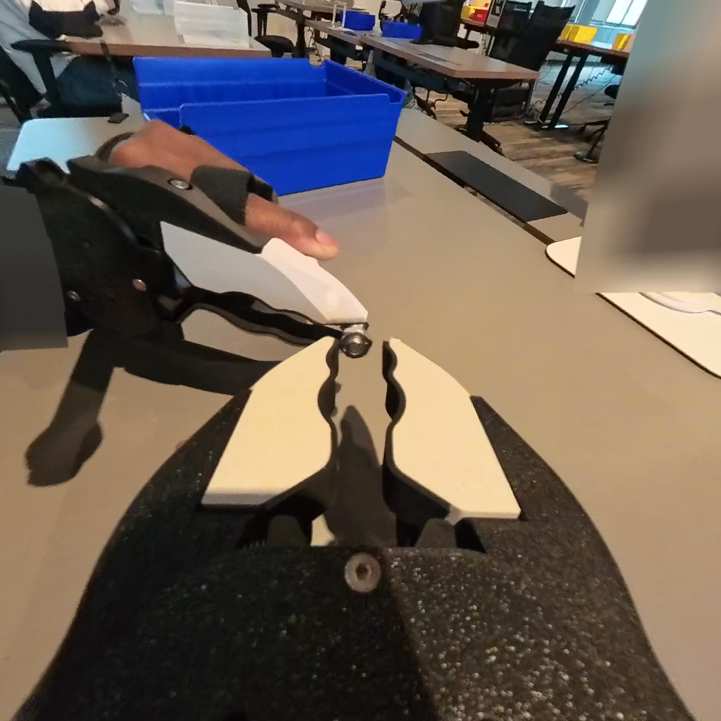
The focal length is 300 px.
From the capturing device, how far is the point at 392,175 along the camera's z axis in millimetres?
479

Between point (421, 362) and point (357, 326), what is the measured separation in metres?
0.05

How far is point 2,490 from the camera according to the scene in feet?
0.54

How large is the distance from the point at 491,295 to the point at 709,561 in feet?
0.78

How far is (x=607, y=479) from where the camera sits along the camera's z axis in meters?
0.20

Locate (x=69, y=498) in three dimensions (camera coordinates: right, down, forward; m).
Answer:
(-0.158, 0.075, 0.165)

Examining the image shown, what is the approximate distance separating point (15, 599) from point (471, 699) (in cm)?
20.9

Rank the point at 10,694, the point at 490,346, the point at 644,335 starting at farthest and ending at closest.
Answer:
the point at 644,335
the point at 490,346
the point at 10,694

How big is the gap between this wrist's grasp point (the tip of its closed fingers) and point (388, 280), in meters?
0.18

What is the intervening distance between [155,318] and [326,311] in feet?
0.29

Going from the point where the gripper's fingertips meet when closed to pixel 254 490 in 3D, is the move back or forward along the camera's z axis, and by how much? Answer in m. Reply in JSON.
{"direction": "back", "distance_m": 0.079}

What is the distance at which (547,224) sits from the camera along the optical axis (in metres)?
0.42

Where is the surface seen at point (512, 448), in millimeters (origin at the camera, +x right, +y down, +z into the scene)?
(37, 22, 75)

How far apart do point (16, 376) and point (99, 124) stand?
53.9 cm

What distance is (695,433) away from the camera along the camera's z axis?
0.747ft

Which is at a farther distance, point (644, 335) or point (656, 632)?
point (644, 335)

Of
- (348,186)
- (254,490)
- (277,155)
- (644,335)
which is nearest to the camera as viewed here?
(254,490)

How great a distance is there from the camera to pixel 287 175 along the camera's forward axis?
1.271 ft

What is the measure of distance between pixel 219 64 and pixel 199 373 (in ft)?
1.57

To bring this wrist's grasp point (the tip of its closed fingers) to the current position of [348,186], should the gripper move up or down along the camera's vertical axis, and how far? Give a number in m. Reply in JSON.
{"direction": "up", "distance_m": 0.244}

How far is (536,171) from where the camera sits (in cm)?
285.7

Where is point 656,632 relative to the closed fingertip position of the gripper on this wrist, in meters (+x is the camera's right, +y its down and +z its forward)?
(0.149, 0.147, 0.008)

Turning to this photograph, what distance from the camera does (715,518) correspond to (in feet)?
0.62

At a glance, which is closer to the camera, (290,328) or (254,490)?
(254,490)

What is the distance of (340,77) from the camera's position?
0.48 m

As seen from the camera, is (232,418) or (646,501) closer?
(232,418)

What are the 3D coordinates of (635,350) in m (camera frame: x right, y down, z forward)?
(0.253, -0.009, 0.278)
